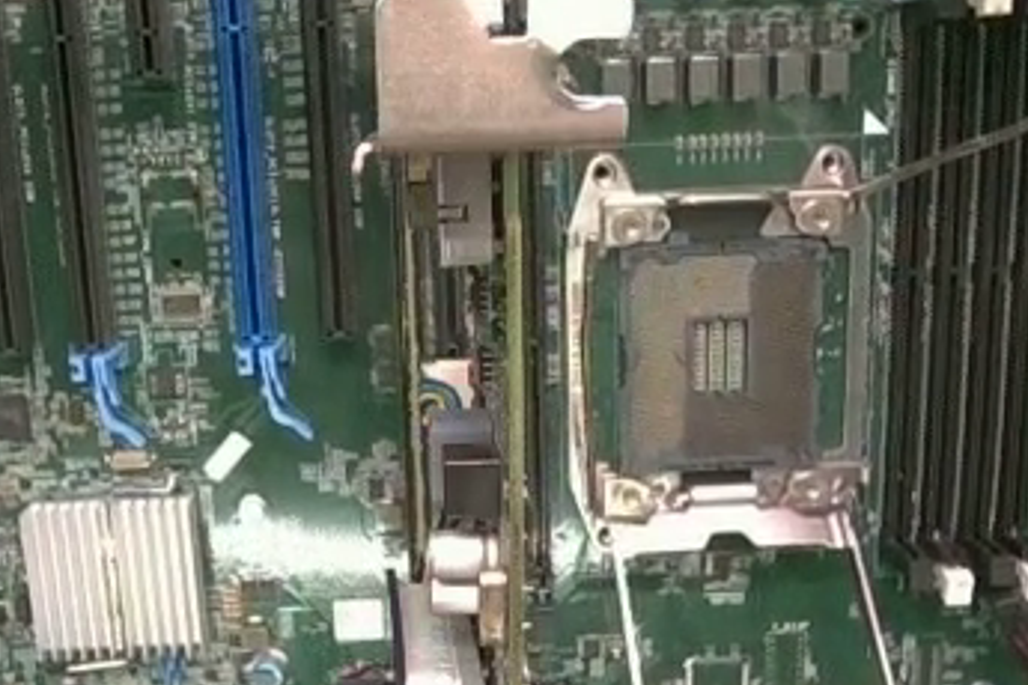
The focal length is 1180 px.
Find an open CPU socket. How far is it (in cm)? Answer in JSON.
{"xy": [716, 352], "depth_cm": 29.7}
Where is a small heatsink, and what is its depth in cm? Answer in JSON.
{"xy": [111, 573], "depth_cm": 30.5}
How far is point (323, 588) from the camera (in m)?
0.313
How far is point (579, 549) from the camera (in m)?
0.308
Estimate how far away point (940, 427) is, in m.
0.298
